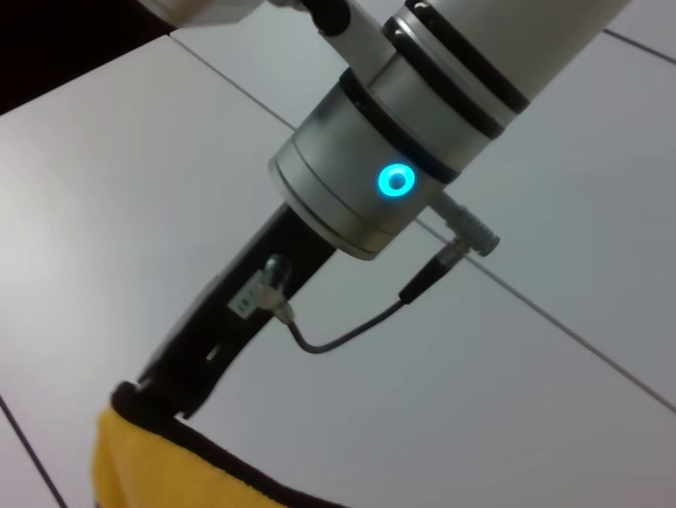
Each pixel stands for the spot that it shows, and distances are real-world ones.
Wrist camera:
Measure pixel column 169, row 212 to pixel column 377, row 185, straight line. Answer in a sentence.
The straight-line distance between pixel column 169, row 212 and pixel column 377, row 185 is 0.452 metres.

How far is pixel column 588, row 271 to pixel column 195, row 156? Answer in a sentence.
A string stretched from pixel column 588, row 271 to pixel column 195, row 156 would measure 0.398 metres.

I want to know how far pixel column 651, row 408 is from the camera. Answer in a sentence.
The range from the camera to pixel column 651, row 408 is 0.551 metres.

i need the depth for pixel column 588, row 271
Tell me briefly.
The scene depth at pixel column 588, row 271 is 0.627 metres.

